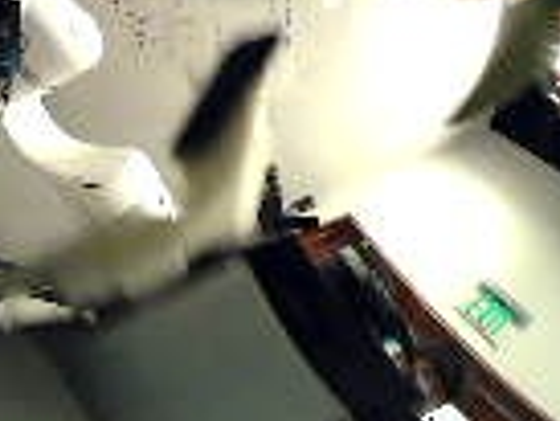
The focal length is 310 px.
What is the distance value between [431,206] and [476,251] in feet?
1.258

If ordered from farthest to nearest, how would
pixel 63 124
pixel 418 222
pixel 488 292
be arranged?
pixel 418 222, pixel 488 292, pixel 63 124

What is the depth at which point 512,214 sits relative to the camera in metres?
1.695

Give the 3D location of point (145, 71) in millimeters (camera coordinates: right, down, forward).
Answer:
(-482, -429, 968)

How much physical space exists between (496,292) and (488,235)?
364mm

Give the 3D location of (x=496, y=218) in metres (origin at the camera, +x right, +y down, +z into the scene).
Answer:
(1.262, 0.170, 1.702)

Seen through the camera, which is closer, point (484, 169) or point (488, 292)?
point (488, 292)

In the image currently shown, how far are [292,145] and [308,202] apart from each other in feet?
1.346

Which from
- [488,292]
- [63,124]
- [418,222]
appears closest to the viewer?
[63,124]

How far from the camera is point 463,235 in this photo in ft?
5.518

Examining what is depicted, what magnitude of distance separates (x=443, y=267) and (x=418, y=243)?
7.50 inches

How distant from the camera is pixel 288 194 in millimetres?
1703

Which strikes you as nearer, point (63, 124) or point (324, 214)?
point (63, 124)

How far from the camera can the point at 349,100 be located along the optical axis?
1390 mm

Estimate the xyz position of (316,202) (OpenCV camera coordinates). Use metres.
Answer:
(0.210, -0.043, 1.873)

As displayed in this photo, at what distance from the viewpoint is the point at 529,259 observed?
150.2 cm

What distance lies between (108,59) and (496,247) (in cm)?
203.2

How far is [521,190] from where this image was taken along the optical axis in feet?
5.876

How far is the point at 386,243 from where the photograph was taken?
1725mm

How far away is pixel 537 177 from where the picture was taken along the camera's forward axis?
1.828m

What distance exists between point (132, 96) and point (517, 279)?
1955 mm

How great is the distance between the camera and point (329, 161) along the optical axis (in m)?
1.647
